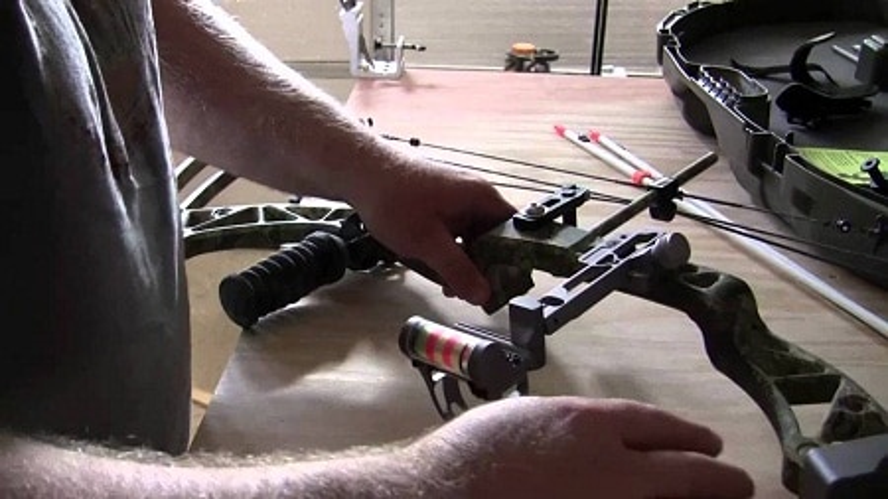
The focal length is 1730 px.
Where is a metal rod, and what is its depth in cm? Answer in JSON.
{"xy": [652, 196], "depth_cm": 158.5}
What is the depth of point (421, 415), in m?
1.427
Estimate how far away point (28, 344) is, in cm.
118.7
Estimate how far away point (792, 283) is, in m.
1.628
